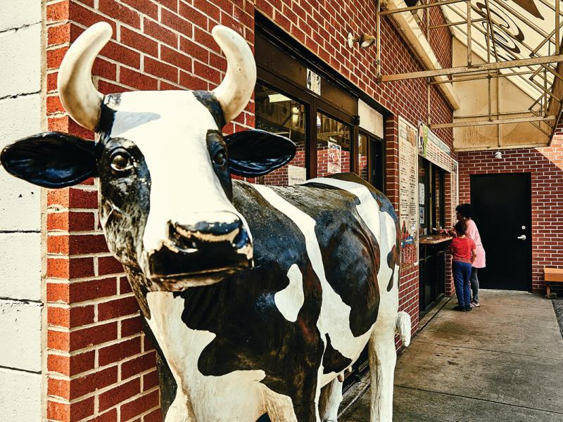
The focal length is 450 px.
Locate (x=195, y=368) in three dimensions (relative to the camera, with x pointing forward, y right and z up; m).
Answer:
(1.42, -0.27, -0.49)

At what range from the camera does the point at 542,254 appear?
379 inches

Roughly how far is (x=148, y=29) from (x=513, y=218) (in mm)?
9916

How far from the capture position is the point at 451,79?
7729 millimetres

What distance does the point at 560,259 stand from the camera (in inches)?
375

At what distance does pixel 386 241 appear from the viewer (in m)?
2.78

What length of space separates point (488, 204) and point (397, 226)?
8.12 metres

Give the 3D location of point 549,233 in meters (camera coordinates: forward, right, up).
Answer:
(9.59, 5.72, -0.49)

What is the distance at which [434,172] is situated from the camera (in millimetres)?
8858

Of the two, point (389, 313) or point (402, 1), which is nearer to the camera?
point (389, 313)

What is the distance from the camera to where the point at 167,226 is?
1.02 m

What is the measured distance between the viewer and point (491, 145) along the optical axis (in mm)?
9229

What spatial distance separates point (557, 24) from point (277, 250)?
160 inches

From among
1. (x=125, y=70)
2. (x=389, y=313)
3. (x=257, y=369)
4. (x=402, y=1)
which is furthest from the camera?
(x=402, y=1)

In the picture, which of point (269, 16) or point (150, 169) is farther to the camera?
point (269, 16)

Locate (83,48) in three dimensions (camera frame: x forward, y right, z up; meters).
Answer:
(1.15, -0.51, 0.42)

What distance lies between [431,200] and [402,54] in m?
3.55

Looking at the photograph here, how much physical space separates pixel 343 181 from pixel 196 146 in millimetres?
1697

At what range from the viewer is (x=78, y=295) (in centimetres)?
166

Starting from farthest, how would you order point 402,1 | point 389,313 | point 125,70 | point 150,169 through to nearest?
point 402,1, point 389,313, point 125,70, point 150,169

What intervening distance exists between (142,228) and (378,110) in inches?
173

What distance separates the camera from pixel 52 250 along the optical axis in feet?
5.49

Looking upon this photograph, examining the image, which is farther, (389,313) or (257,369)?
(389,313)
